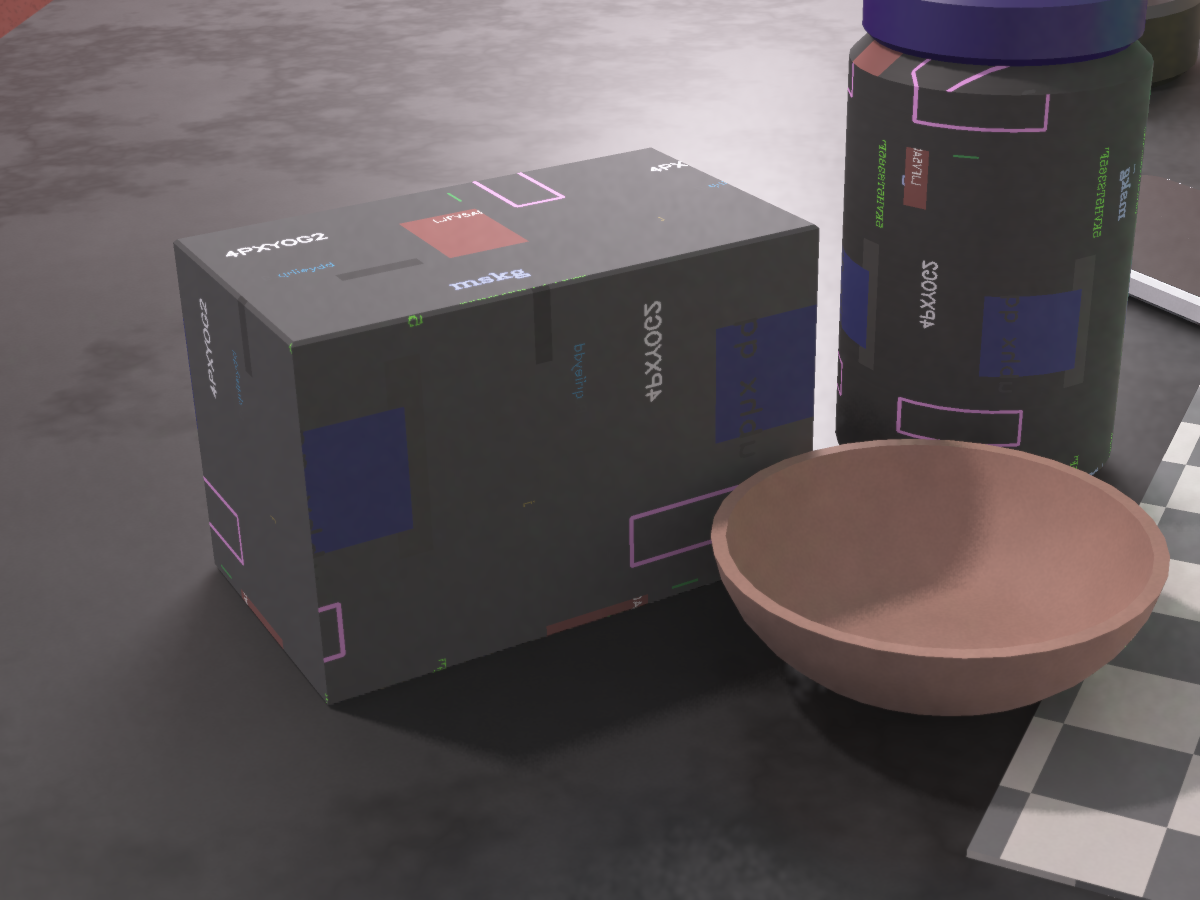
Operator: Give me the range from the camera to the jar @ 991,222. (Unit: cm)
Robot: 41.1 centimetres from the camera.
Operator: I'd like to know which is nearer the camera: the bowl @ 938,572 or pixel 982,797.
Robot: Looks like pixel 982,797.
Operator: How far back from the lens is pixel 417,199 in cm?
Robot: The camera is 41.6 centimetres from pixel 417,199.
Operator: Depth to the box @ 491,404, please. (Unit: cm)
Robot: I'd estimate 37.0 centimetres.
